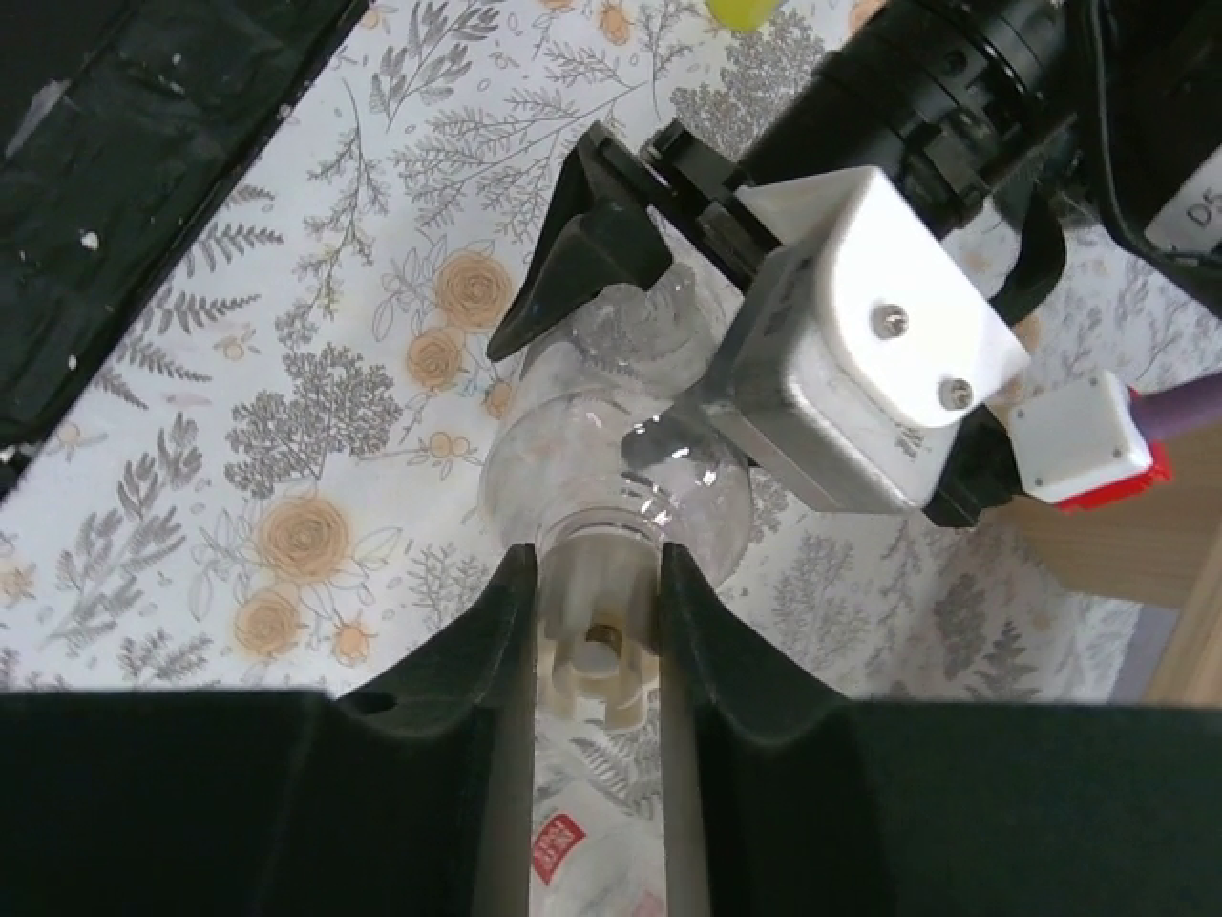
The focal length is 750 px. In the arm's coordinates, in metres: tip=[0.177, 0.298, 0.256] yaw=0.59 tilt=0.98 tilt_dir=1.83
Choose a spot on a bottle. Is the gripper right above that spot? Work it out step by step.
Bottle: at (566, 486)
Going straight down, the gripper lands at: (604, 563)
Error right in the picture ≈ -0.002 m
Error up in the picture ≈ 0.016 m
Picture right, in the arm's axes = (cos(yaw), sin(yaw)) = (cos(0.59), sin(0.59)) = (0.831, 0.556)
Picture up, in the arm's axes = (-sin(yaw), cos(yaw)) = (-0.556, 0.831)
Move = error right × picture right + error up × picture up = -0.002 × (0.831, 0.556) + 0.016 × (-0.556, 0.831) = (-0.011, 0.012) m
Target = tip + move = (0.177, 0.298) + (-0.011, 0.012) = (0.166, 0.310) m
Distance to move = √((-0.011)² + 0.012²) = 0.016 m
Lined up (within 0.02 m)? 0.016 < 0.02, so yes
